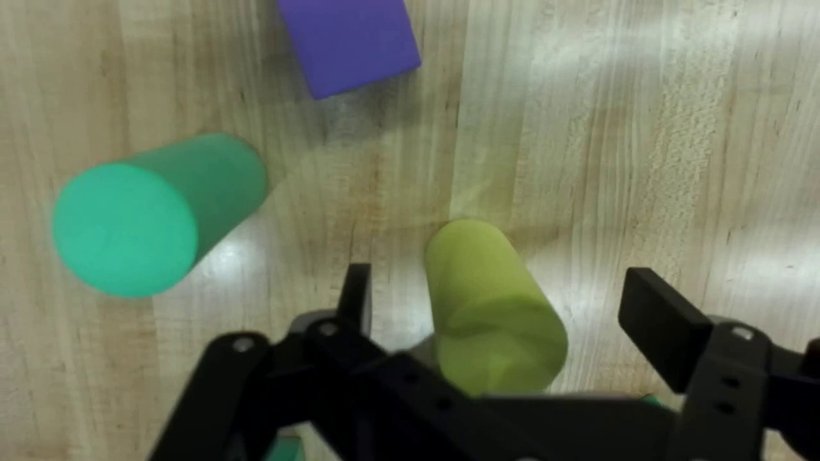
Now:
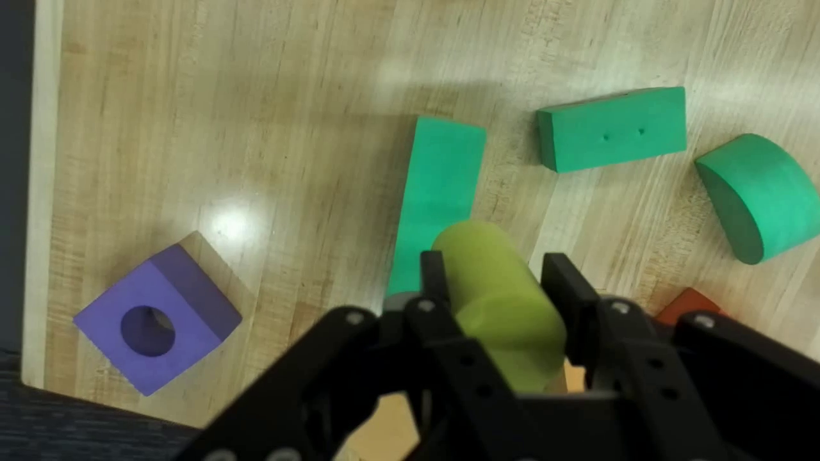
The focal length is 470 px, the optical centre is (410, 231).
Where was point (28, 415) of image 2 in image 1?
out of view
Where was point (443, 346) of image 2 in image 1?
on the gripper
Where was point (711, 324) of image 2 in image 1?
on the gripper
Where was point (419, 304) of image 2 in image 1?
on the gripper
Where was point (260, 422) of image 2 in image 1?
on the gripper
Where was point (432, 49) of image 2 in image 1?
hidden
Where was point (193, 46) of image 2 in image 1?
out of view
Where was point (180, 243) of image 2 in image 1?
out of view
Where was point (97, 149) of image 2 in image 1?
out of view
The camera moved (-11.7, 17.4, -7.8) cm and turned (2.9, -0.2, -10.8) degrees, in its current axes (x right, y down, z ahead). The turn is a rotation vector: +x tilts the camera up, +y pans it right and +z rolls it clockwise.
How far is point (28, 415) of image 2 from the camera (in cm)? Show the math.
Same point in image 1: out of view, so can't triangulate
Depth by eye: about 169.9 cm
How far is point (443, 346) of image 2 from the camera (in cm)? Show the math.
Same point in image 1: it moves with the camera, so can't triangulate
Depth by eye: about 10.0 cm
